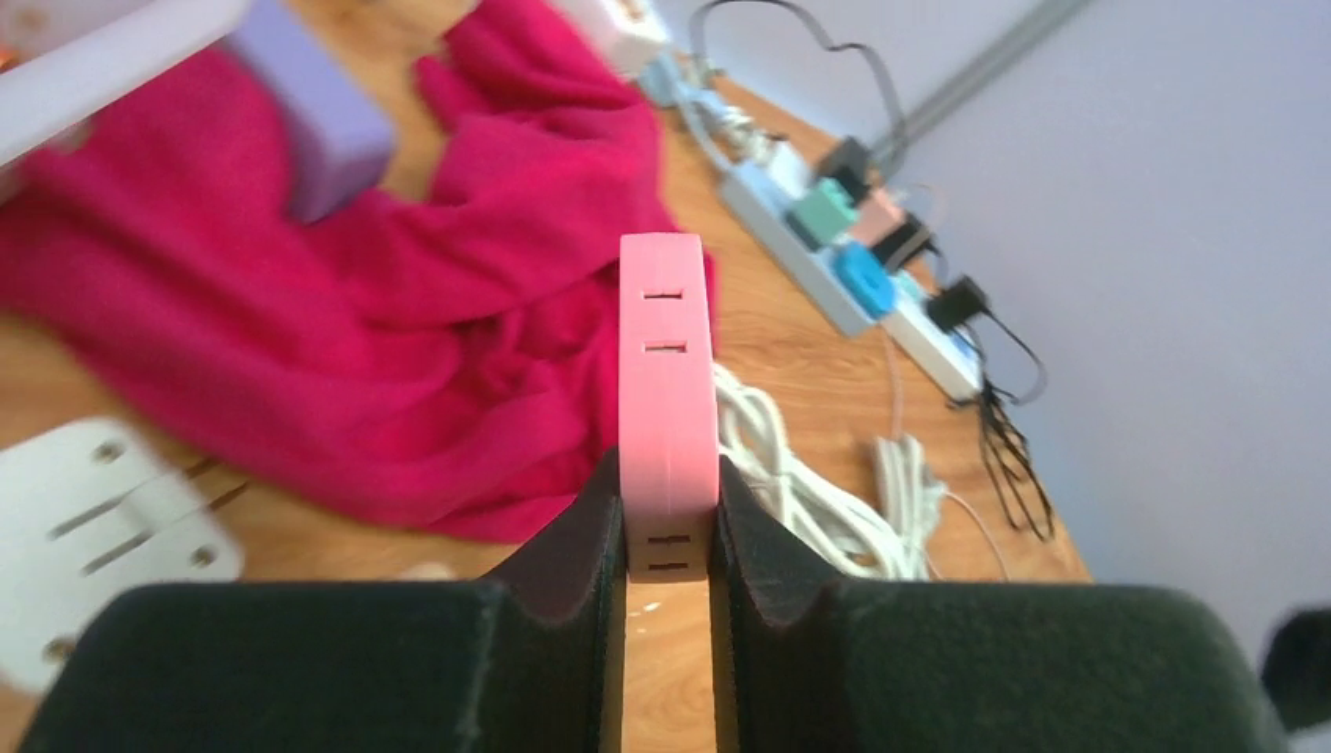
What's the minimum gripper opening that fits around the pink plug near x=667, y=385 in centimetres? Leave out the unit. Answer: 1.6
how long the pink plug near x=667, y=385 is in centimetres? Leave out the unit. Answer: 6.6
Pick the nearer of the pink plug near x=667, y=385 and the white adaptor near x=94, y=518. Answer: pink plug
